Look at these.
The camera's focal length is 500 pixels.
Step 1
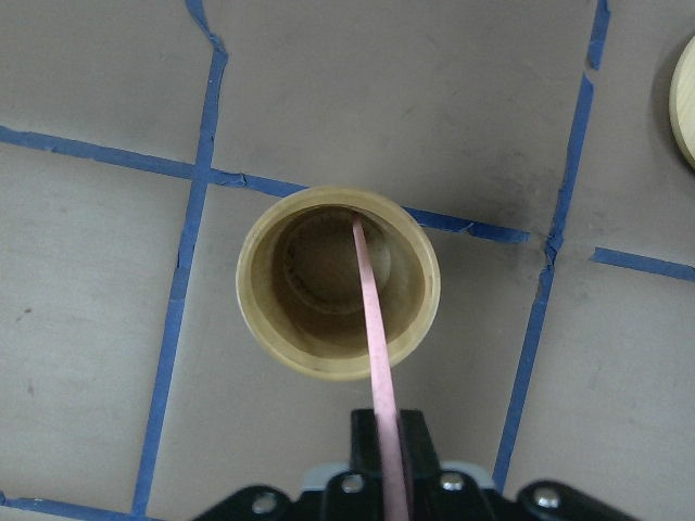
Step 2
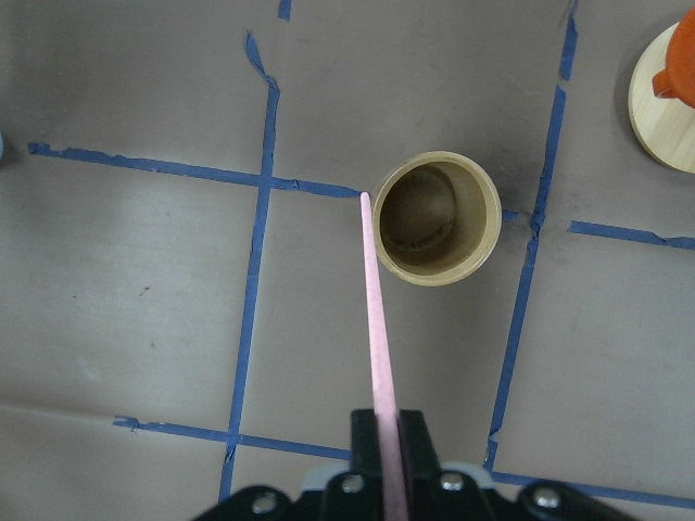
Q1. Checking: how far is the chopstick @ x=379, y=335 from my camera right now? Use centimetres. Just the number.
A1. 19.9

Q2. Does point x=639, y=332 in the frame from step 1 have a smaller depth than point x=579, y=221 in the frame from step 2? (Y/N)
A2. Y

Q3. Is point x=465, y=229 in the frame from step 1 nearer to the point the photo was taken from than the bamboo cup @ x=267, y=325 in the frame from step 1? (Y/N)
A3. N

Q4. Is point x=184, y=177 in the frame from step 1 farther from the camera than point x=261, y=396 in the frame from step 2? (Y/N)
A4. N

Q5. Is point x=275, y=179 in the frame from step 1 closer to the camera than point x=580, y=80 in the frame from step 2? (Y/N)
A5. Y

